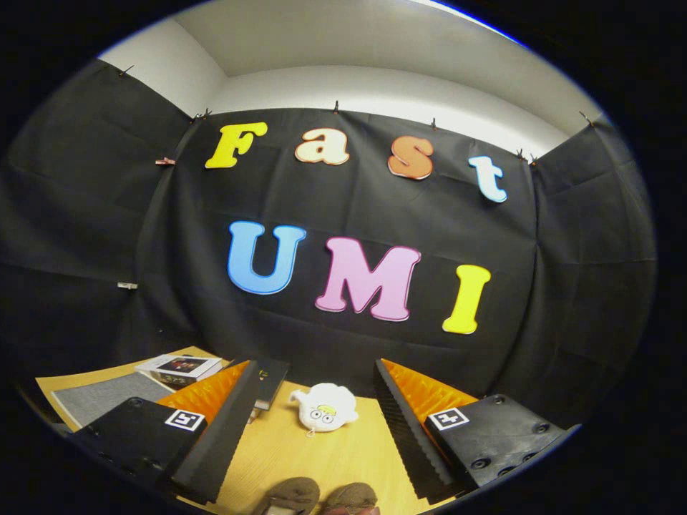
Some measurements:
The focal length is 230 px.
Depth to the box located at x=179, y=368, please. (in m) 0.478
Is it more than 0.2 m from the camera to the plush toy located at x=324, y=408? yes
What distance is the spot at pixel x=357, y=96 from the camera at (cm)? 103.2
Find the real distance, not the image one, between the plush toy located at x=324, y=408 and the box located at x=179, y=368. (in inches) 16.9
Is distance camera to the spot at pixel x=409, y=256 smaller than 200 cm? yes
